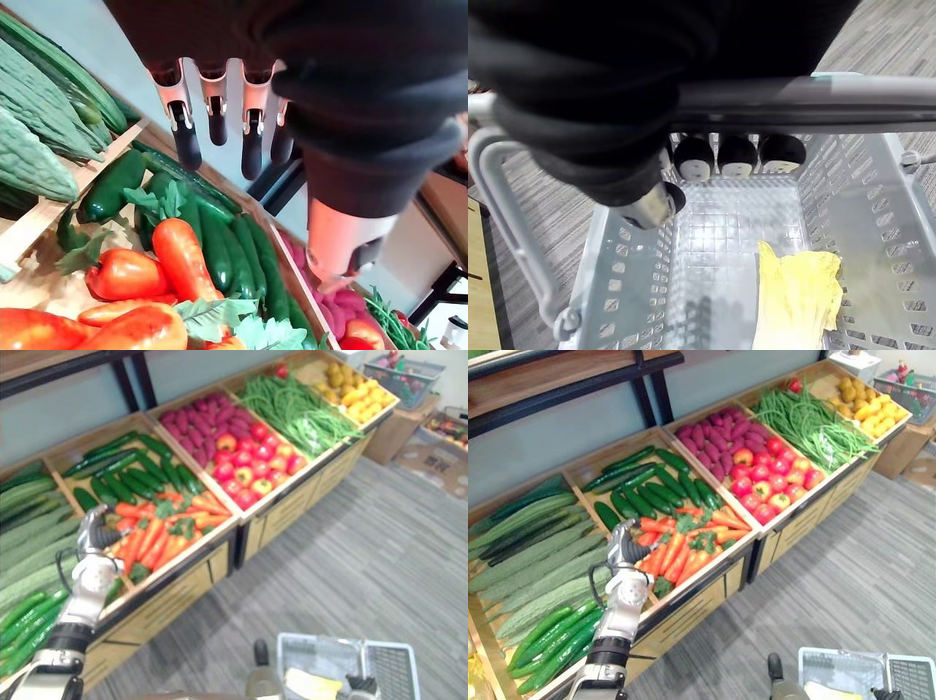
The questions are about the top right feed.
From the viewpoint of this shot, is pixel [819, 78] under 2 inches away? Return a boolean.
false
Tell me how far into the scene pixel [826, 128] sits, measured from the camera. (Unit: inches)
3.5 inches
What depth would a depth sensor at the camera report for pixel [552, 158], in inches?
2.4 inches
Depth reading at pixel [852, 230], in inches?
9.5 inches
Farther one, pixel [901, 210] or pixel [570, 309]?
pixel [901, 210]
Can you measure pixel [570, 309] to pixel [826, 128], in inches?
7.0 inches
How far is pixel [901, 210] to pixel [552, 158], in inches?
9.6 inches
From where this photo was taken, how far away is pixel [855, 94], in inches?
3.0 inches
